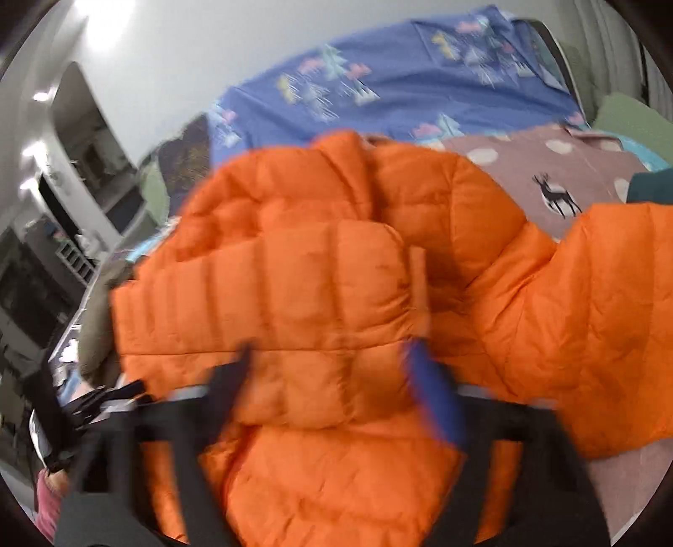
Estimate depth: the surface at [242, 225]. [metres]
0.214m
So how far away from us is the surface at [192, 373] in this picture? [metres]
0.209m
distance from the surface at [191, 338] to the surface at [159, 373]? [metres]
0.085m
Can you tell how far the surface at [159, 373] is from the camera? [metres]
0.227m
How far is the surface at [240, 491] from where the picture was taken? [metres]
0.142m
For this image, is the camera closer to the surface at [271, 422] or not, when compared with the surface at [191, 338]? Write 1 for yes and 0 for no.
1
